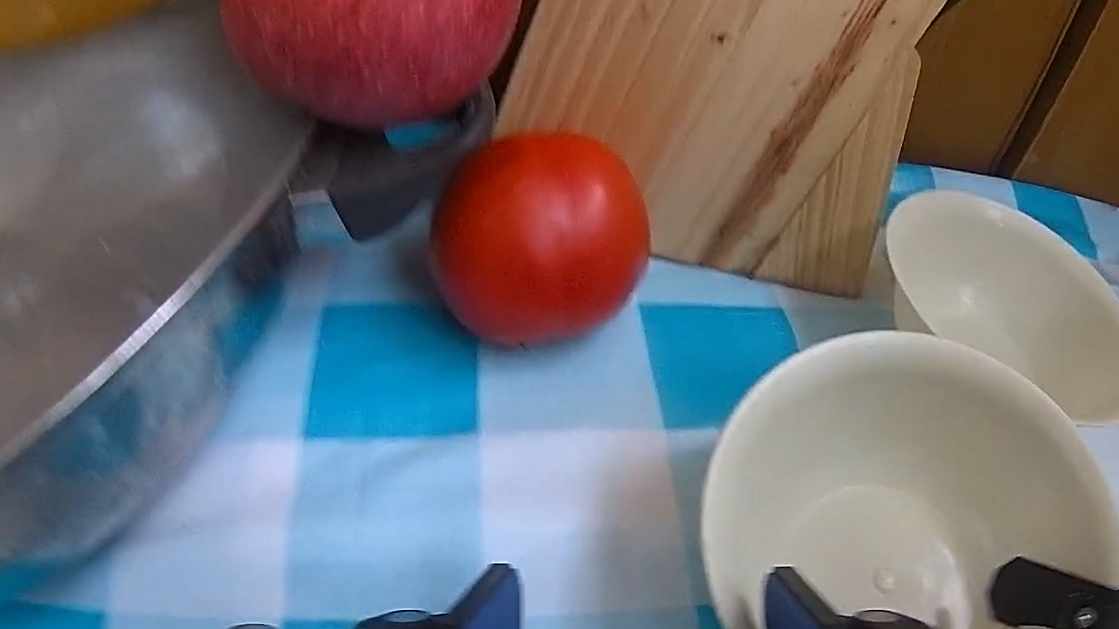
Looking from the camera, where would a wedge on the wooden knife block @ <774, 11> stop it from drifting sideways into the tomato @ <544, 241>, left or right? left
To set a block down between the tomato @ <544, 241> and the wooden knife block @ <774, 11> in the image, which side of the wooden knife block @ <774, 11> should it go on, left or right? left
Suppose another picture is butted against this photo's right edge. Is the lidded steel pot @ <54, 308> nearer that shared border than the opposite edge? no
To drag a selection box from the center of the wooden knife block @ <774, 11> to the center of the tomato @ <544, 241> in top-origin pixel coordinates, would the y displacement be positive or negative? positive
